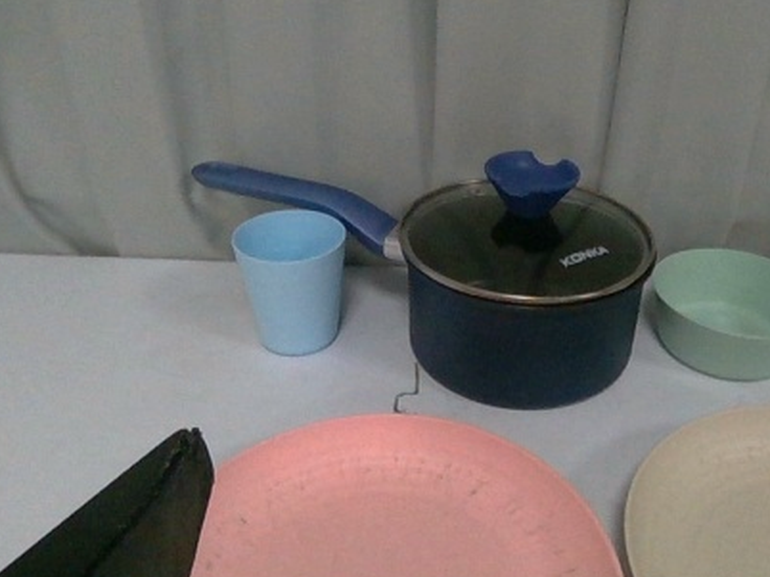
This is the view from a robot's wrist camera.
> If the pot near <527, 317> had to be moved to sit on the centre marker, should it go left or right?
left
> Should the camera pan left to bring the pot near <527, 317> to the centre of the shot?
no
